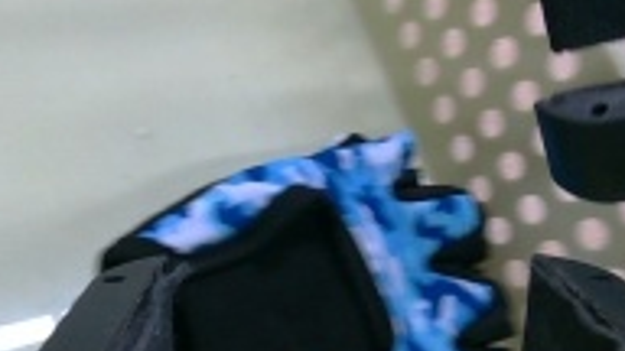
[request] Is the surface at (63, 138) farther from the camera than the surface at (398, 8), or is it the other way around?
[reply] The surface at (398, 8)
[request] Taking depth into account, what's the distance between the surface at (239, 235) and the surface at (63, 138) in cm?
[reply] 7.1 cm
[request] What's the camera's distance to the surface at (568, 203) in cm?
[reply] 20.2 cm
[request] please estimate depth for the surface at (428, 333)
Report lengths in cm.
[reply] 20.0 cm
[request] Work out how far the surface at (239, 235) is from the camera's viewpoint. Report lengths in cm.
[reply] 16.9 cm
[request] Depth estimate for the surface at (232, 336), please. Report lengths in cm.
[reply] 16.2 cm
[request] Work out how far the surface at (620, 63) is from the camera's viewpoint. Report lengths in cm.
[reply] 18.6 cm
